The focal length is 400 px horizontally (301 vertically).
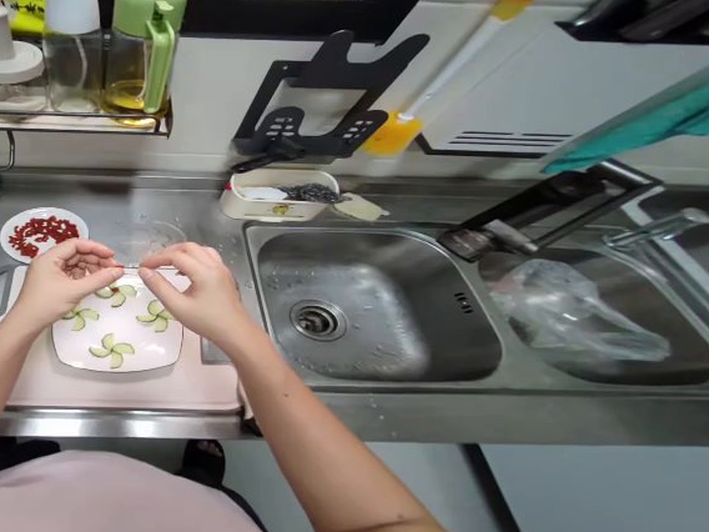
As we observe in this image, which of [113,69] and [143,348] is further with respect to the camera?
[143,348]

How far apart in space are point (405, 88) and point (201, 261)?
45.3cm

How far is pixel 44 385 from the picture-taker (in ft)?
1.399

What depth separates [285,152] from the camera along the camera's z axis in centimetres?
61.0

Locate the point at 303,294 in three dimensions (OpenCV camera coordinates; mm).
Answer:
(-89, 84, 938)

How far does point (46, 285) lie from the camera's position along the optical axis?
282mm

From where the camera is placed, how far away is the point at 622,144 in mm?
894

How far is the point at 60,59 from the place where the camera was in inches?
12.25

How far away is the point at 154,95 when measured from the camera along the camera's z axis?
34.8 centimetres

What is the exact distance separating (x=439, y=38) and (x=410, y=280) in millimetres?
586

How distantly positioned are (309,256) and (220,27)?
61.7cm

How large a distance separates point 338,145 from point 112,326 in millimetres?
476

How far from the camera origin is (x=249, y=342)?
35.6 cm

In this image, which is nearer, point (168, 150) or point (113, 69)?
point (113, 69)

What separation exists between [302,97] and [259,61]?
105 mm

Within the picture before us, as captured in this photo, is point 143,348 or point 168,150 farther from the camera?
point 168,150

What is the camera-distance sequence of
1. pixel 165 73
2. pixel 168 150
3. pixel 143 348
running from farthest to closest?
1. pixel 168 150
2. pixel 143 348
3. pixel 165 73

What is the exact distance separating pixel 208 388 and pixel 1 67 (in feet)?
1.882

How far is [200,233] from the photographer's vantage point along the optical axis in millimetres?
685

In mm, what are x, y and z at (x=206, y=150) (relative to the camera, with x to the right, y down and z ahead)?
(-211, -259, 659)

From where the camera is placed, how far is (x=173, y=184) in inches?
27.11

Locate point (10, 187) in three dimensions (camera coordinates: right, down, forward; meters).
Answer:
(-0.556, -0.187, 0.538)

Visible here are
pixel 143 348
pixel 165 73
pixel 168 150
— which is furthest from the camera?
pixel 168 150
